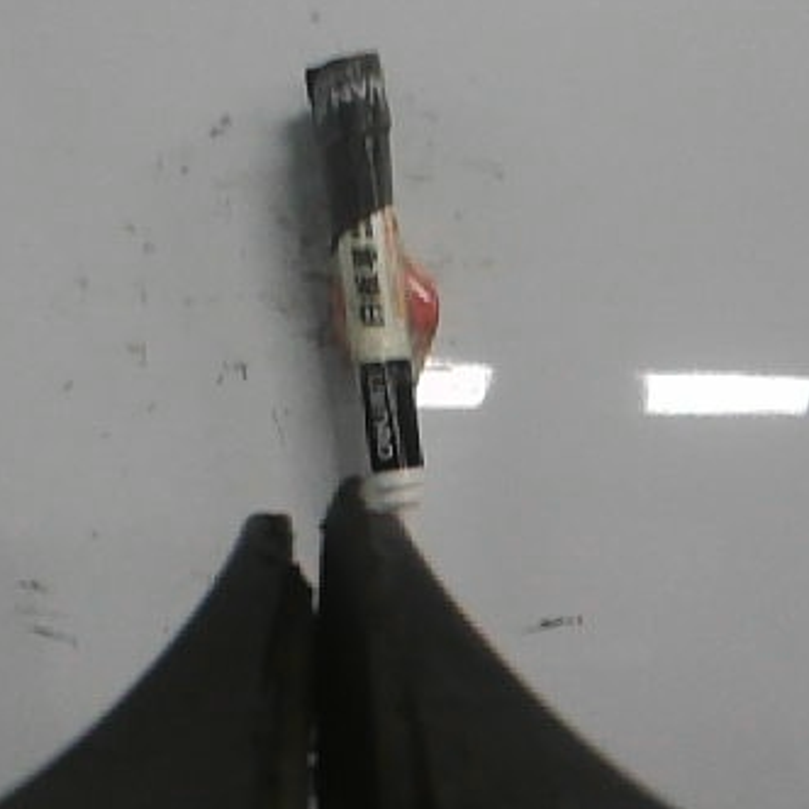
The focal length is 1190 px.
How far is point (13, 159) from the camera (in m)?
0.33
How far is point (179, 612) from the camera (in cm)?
32.4
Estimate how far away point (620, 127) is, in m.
0.33
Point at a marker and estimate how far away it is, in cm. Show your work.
Location: (344, 88)
Edge pixels: (342, 58), (404, 507)
Apparent span = sqrt((404 - 342)^2 + (507 - 58)^2) = 453 px
Physical span ≈ 11.8 cm
Distance from the camera = focal length * physical span / apparent span = 1190 * 11.8 / 453 = 31.0 cm
